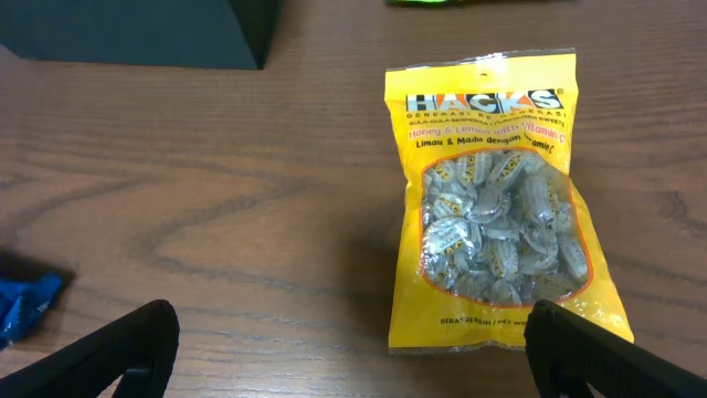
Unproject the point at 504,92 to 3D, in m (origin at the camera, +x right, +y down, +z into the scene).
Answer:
(0.094, -0.064, 0.219)

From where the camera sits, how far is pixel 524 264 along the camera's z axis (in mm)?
173

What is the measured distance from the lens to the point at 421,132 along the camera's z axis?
0.199 metres

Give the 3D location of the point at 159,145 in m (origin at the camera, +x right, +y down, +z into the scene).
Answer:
(-0.132, -0.036, 0.246)

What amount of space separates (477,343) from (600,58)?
21.3 centimetres

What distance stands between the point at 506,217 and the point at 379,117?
10.6 centimetres

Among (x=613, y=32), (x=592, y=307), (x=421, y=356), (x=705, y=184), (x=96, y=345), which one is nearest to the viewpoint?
(x=96, y=345)

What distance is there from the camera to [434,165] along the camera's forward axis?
7.38 inches

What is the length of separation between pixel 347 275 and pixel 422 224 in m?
0.054

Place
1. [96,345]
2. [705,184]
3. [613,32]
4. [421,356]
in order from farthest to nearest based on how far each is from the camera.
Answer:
[613,32], [705,184], [421,356], [96,345]

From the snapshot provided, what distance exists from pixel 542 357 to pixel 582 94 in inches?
8.32

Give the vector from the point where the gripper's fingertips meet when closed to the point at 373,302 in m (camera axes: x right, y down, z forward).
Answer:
(0.013, 0.023, 0.102)

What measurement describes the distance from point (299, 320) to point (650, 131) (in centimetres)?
24.2

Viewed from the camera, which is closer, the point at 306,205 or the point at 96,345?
the point at 96,345

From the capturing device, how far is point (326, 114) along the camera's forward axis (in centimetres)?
24.5

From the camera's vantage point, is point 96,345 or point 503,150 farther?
point 503,150

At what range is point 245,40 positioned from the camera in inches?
9.15

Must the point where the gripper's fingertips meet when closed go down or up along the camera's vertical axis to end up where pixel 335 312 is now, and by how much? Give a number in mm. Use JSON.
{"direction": "down", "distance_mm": 28}

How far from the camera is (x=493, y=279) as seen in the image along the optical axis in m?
0.173

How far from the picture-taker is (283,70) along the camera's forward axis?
0.861 feet

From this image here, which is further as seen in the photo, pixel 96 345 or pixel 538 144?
pixel 538 144

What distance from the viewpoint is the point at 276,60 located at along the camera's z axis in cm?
26.6

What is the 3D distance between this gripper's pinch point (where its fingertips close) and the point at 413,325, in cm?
9.3

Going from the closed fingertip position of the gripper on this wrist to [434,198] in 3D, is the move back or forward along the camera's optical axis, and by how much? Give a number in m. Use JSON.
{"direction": "forward", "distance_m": 0.088}

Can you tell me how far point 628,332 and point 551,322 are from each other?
11.7 centimetres

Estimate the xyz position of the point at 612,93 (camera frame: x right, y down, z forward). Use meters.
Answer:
(0.173, -0.068, 0.234)

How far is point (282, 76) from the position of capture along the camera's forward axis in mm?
260
